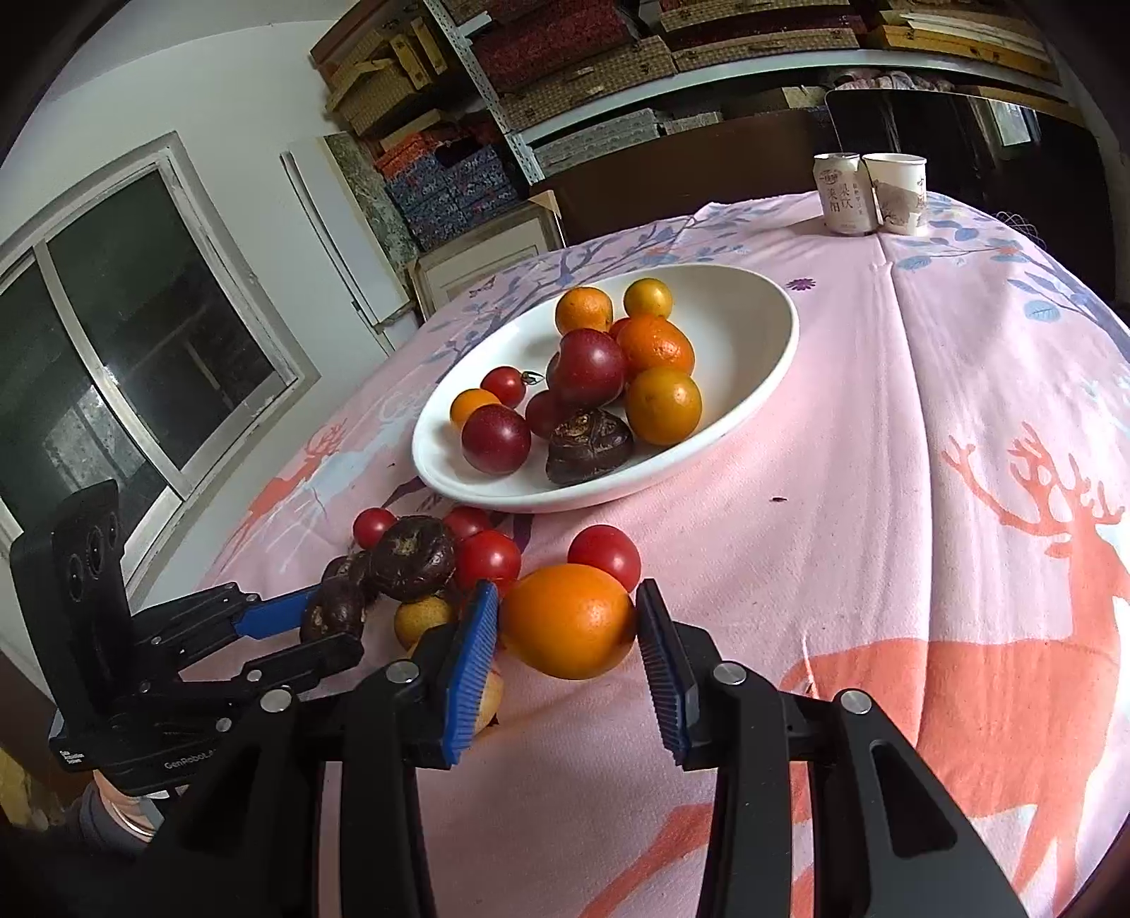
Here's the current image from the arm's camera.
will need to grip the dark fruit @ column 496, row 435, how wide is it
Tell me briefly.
Just about 4.0 centimetres.

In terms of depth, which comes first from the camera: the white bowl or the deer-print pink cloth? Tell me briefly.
The closer one is the deer-print pink cloth.

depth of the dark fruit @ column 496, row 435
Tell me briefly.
It's roughly 23.0 centimetres from the lens.

